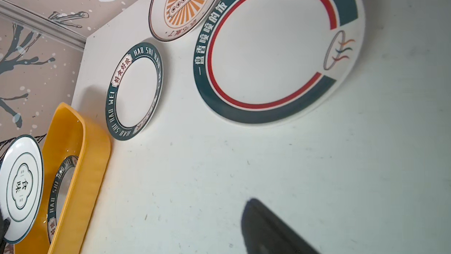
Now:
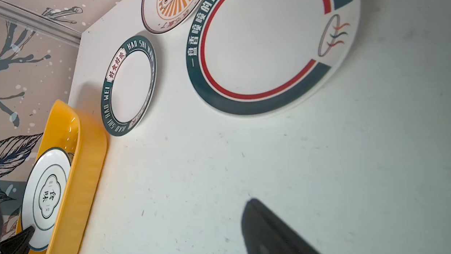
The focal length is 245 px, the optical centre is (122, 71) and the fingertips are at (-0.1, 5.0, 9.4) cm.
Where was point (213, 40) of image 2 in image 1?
[220, 50]
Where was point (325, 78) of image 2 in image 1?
[330, 91]
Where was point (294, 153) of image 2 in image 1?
[298, 162]
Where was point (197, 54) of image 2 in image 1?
[204, 63]
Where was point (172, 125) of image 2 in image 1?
[177, 131]
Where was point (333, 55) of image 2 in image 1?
[338, 69]
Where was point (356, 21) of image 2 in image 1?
[361, 38]
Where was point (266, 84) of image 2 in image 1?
[272, 94]
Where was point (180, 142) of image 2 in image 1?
[185, 149]
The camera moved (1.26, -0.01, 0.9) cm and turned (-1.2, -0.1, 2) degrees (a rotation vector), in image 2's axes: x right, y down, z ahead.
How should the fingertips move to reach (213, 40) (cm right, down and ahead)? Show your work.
Same point in image 1: (220, 50)
Lens distortion: small
Without the rotation = (220, 50) rotated by (1.2, 0.1, -2) degrees = (220, 41)
Disparity in x = 220 - 213 = 7 px, too small to triangulate
Estimated depth ~ 31.8 cm
Right of the camera ~ 11.9 cm
Down from the camera ~ -3.7 cm
Offset = (right, down, depth) - fingertips = (11.9, -3.7, 31.8) - (-0.1, 5.0, 9.4) = (12.0, -8.7, 22.4) cm
Between the fingers? no
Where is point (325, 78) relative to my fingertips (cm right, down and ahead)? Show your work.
Same point in image 1: (330, 91)
Lens distortion: small
Without the rotation = (330, 91) rotated by (1.2, 0.1, -2) degrees = (331, 79)
Disparity in x = 331 - 325 = 6 px, too small to triangulate
Estimated depth ~ 19.2 cm
Right of the camera = (x - centre x) * depth / focal length = (325 - 122) * 19.2 / 245 = 15.9 cm
Down from the camera = (y - centre y) * depth / focal length = (78 - 71) * 19.2 / 245 = 0.5 cm
Offset = (right, down, depth) - fingertips = (15.9, 0.5, 19.2) - (-0.1, 5.0, 9.4) = (16.0, -4.5, 9.8) cm
Between the fingers? no
